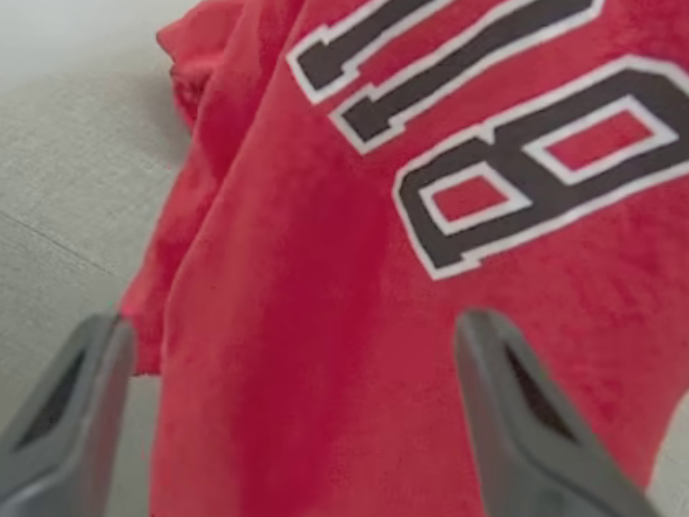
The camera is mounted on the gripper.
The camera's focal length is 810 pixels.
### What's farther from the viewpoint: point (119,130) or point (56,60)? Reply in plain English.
Of point (119,130) and point (56,60), the more remote from the camera is point (56,60).

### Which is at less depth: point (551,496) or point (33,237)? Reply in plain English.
For point (551,496) versus point (33,237), closer to the camera is point (551,496).

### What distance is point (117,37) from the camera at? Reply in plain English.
Measured from the camera, point (117,37) is 94.1 centimetres away.

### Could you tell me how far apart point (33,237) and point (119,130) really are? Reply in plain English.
A string stretched from point (33,237) to point (119,130) would measure 9.5 centimetres.

